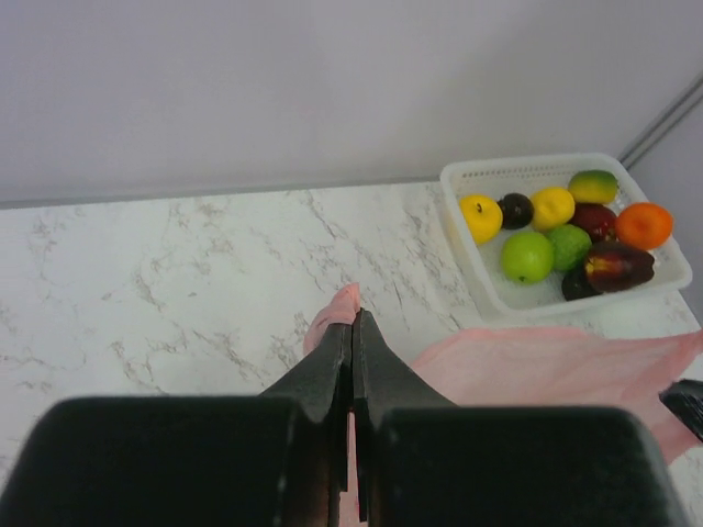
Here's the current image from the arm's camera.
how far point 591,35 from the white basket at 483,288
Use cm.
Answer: 39.4 centimeters.
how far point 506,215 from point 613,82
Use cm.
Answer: 27.8 centimeters.
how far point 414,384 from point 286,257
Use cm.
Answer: 58.2 centimeters.
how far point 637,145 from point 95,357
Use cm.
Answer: 100.9 centimeters.
